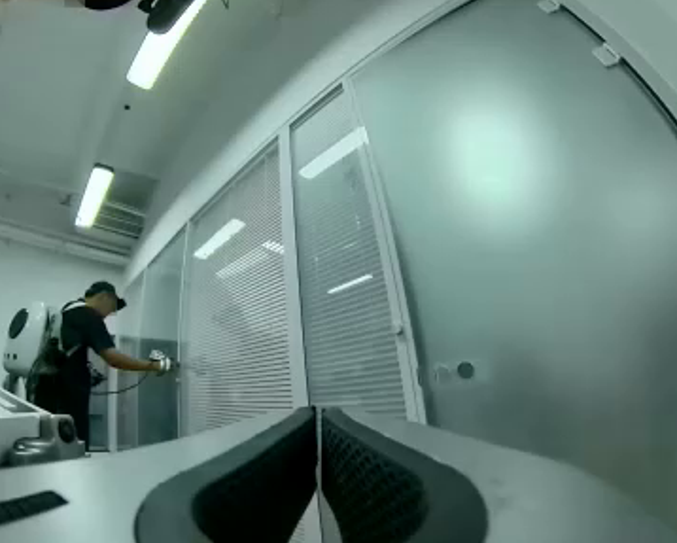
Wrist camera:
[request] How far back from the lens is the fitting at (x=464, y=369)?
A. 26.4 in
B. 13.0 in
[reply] A
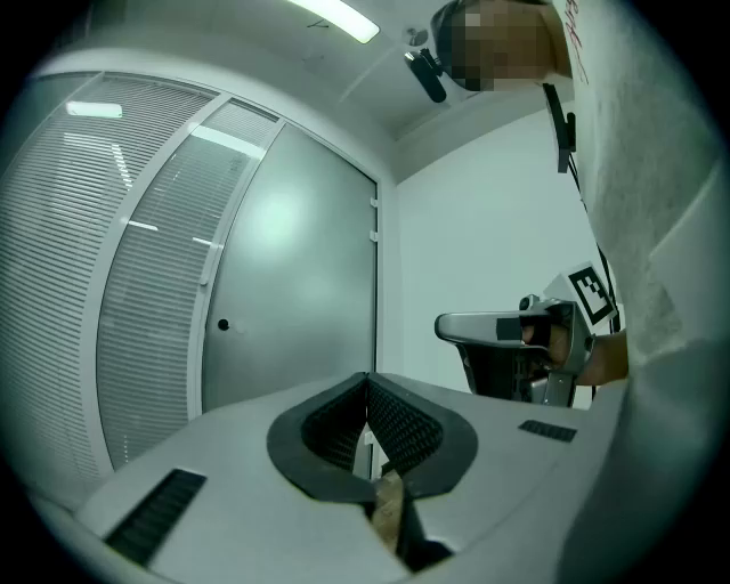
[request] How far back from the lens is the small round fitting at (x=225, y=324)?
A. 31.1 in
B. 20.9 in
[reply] B
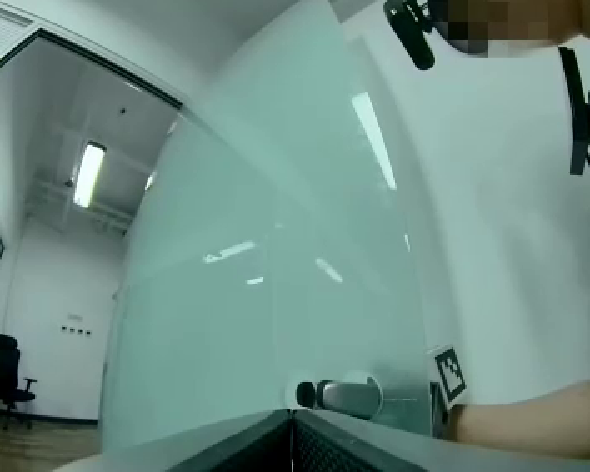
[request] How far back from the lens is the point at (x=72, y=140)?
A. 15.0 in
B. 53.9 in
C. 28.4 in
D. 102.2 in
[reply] D
